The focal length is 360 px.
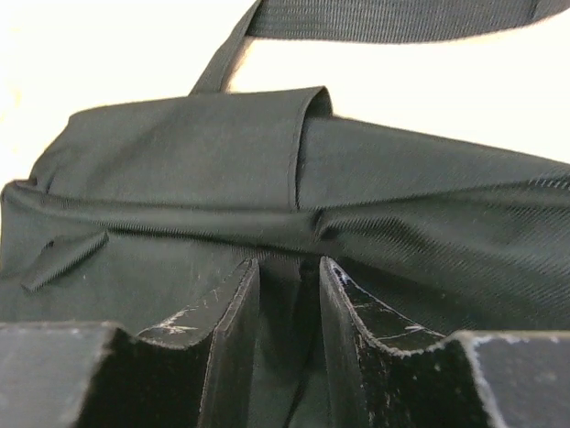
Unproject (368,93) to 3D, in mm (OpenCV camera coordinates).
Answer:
(36, -52, 156)

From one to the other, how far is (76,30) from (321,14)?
0.183 m

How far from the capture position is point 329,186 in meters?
0.152

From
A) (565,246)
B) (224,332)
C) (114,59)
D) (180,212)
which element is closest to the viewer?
(224,332)

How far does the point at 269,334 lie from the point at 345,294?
0.230ft

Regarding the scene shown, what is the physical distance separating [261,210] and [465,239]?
0.272ft

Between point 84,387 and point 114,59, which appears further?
point 114,59

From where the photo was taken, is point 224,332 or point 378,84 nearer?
point 224,332

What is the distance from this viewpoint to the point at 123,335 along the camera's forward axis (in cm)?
3.8

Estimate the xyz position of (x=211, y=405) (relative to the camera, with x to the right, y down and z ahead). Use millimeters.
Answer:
(-13, 34, 63)

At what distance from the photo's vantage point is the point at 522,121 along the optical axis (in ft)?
0.426

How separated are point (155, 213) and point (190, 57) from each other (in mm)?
94

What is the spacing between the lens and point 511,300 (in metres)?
0.122

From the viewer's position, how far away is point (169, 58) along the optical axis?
0.216 metres

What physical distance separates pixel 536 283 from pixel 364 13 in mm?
130

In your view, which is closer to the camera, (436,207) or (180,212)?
(436,207)

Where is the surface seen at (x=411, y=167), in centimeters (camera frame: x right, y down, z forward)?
(5.0, -1.8, 14.0)

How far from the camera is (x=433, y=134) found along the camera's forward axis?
144 millimetres

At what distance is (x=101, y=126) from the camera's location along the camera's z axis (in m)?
0.212

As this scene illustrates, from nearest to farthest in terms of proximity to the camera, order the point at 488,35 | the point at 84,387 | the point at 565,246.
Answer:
the point at 84,387
the point at 565,246
the point at 488,35

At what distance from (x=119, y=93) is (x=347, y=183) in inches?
6.82

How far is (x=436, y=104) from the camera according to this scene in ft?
0.471

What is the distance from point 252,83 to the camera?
183 millimetres
